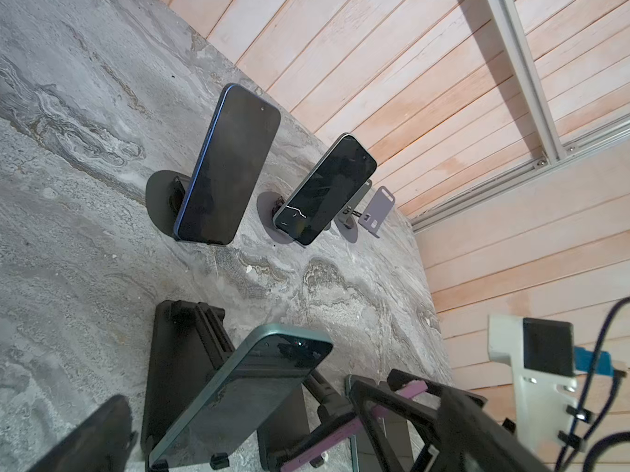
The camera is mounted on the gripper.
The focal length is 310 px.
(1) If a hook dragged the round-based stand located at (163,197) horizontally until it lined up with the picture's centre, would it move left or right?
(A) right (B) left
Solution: A
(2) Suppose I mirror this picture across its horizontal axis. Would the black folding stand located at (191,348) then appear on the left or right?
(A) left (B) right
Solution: A
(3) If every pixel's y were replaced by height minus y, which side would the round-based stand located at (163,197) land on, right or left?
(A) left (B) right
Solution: A
